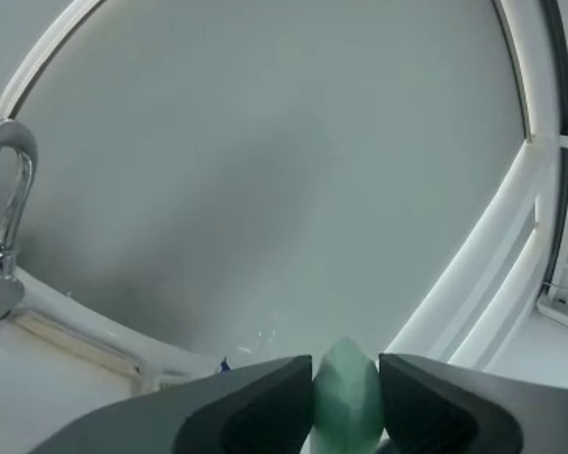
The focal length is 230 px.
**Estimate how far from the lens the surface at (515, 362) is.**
185.0 cm

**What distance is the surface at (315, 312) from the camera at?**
75.7 cm

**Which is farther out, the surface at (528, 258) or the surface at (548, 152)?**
The surface at (528, 258)

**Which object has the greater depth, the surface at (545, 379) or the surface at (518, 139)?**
The surface at (545, 379)

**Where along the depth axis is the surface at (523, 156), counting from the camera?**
96.1 cm

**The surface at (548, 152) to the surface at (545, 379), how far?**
304.0 cm

